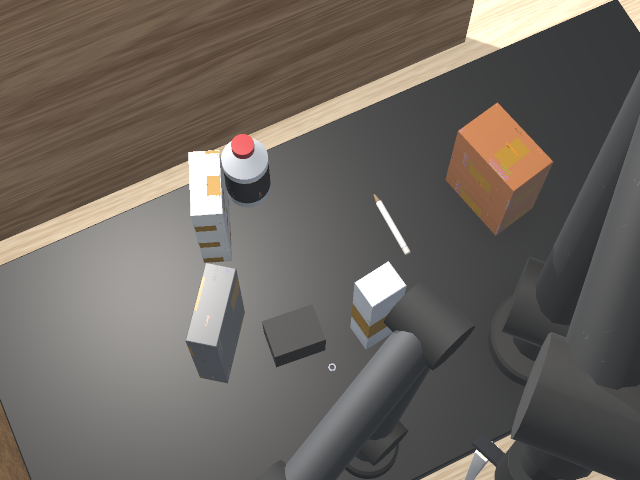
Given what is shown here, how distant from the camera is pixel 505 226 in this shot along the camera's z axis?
154.0cm

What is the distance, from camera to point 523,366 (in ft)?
4.740

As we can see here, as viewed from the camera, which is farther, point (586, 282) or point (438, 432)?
point (438, 432)

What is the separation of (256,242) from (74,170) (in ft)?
2.268

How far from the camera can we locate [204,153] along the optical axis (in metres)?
1.404

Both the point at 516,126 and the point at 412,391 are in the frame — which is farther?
the point at 516,126

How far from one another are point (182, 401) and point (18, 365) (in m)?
0.224

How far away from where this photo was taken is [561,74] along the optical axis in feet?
5.381

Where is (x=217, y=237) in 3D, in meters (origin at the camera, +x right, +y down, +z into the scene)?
(-0.133, -0.003, 1.447)

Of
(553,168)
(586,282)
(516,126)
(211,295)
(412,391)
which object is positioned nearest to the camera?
(586,282)

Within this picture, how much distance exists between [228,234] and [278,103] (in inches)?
31.92

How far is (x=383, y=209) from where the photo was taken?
155.2 cm

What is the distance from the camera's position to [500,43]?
239.0 centimetres

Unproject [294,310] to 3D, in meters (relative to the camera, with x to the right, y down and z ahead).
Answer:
(-0.033, 0.092, 1.455)

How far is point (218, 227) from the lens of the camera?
1.416 metres

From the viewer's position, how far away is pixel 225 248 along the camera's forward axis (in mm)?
1486

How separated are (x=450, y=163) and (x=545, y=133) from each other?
17.4 centimetres
